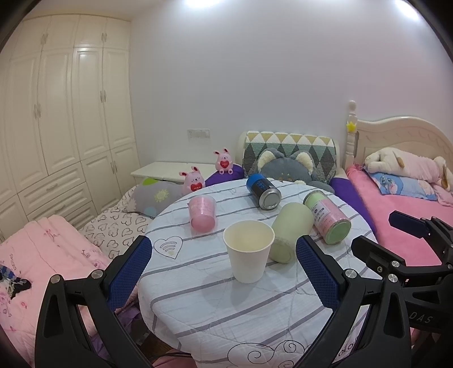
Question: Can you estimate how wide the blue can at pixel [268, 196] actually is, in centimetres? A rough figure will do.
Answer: approx. 6 centimetres

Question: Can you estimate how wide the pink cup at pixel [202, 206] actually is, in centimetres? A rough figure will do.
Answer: approx. 5 centimetres

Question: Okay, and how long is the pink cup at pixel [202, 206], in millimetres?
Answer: approx. 85 millimetres

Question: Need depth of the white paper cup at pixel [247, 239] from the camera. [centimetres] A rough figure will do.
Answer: approx. 26 centimetres

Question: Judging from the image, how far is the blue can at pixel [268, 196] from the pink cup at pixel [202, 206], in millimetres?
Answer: approx. 166 millimetres

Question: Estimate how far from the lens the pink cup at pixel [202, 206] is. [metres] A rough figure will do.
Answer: approx. 0.38 metres

